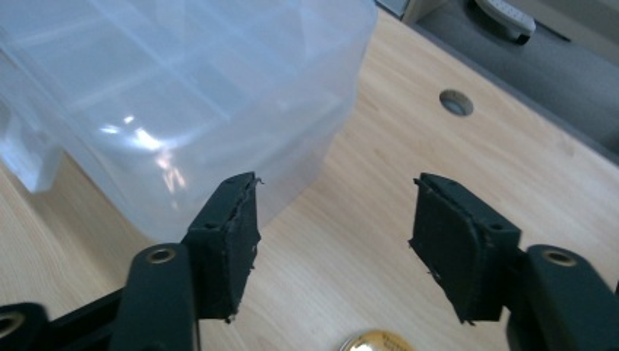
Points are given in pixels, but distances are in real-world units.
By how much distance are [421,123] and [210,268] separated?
0.379m

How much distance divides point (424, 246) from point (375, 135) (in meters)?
0.295

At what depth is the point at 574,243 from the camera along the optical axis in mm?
344

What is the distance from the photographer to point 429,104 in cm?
42.3

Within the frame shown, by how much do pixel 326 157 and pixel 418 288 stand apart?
0.521ft

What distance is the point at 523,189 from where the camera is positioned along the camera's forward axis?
373 millimetres

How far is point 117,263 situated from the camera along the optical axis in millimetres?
262

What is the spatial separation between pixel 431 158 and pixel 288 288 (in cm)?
22.4

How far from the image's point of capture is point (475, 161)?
384 millimetres

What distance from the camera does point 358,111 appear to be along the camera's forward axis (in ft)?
1.293

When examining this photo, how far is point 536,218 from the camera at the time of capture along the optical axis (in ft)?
1.161

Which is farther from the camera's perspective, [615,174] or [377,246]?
[615,174]

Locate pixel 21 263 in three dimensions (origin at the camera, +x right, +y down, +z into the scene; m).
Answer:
(-0.227, 0.070, 0.249)

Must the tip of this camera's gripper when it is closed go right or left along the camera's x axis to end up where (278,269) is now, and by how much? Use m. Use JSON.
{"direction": "left", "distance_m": 0.036}

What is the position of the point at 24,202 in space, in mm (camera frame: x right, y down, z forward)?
(-248, 24, 274)

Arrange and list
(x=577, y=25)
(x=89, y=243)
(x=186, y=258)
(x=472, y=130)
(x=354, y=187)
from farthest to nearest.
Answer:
1. (x=577, y=25)
2. (x=472, y=130)
3. (x=354, y=187)
4. (x=89, y=243)
5. (x=186, y=258)

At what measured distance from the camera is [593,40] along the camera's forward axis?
109.6 cm

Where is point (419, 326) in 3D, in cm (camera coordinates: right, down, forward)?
(9.6, 13.1, 27.4)

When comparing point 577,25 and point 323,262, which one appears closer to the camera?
point 323,262

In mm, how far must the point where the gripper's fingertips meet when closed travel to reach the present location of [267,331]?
189

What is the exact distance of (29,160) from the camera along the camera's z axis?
24.3cm

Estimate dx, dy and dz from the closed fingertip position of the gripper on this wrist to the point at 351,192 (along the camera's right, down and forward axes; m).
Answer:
(0.035, 0.011, 0.221)

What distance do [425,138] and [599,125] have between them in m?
1.556

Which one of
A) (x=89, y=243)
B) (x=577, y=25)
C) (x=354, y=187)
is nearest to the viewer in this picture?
(x=89, y=243)

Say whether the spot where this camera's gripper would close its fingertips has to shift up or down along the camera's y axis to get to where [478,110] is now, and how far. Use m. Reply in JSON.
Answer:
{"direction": "up", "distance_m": 0.095}

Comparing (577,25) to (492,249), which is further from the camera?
(577,25)

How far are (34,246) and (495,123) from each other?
0.520 metres
